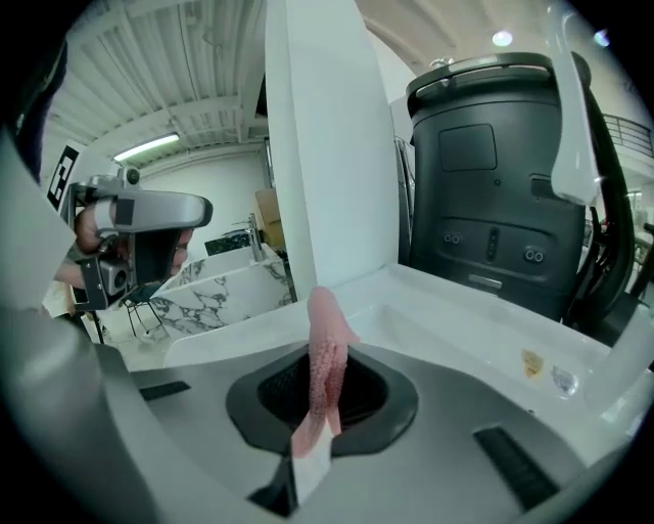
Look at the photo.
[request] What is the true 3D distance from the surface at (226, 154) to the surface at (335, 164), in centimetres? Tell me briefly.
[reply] approx 387.7 cm
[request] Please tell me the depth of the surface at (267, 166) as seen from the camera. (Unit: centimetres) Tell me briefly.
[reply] I'd say 172.9 cm.
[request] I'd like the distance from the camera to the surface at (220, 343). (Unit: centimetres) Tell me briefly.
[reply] Around 19.2 cm.
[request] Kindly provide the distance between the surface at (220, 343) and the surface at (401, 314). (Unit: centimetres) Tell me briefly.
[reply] The distance is about 28.7 cm.
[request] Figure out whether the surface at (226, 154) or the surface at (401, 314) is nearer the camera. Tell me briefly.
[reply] The surface at (401, 314) is the nearer one.
